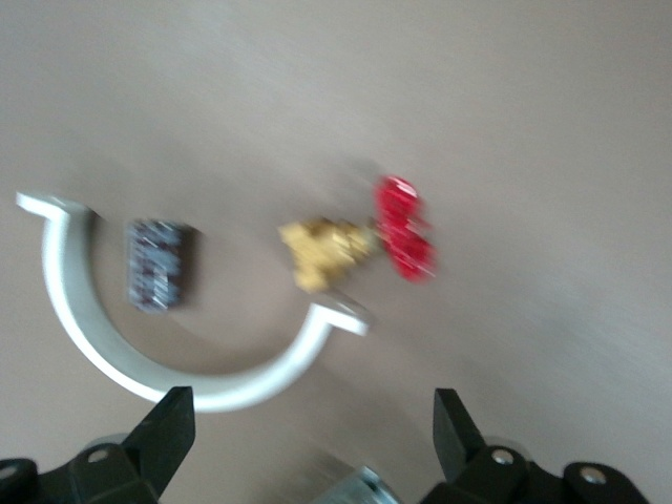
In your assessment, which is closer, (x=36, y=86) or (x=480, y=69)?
(x=480, y=69)

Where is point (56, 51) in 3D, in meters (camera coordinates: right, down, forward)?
(-0.159, -0.115, 0.226)

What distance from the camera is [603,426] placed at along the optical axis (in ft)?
0.777

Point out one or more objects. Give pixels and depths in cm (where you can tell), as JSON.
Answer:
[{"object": "small dark striped cylinder", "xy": [158, 263], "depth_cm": 21.9}, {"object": "white half-ring", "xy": [74, 316]}, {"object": "red handle", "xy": [402, 228], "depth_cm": 18.8}]

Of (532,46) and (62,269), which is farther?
(62,269)

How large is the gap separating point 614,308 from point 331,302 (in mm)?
157

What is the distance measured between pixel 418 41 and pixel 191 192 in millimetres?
148

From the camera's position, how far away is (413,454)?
0.823 ft

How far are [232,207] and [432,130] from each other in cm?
11.8

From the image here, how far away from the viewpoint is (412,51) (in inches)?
8.27

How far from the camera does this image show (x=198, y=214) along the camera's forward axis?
0.774 ft

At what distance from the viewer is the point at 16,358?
0.265 meters

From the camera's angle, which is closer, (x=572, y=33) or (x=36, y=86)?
(x=572, y=33)

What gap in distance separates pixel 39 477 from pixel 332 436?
177 millimetres

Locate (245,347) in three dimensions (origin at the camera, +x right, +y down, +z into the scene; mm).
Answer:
(-58, 55, 248)

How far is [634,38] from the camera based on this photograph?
0.200 metres

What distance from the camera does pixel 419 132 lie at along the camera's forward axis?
0.711ft

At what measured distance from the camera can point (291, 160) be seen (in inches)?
8.88
